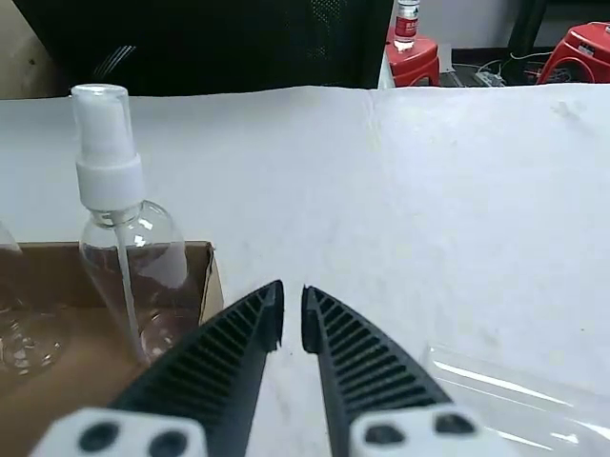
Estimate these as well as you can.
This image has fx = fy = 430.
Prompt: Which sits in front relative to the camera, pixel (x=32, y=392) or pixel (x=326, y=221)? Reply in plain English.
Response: Pixel (x=32, y=392) is closer.

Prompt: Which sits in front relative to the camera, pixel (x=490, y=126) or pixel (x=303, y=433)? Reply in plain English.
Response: Pixel (x=303, y=433) is closer.

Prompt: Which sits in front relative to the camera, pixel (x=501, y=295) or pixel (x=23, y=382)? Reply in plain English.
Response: Pixel (x=23, y=382) is closer.

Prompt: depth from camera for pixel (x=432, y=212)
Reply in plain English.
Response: The depth is 0.322 m.

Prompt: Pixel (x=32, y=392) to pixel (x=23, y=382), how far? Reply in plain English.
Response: Somewhere around 0.010 m.

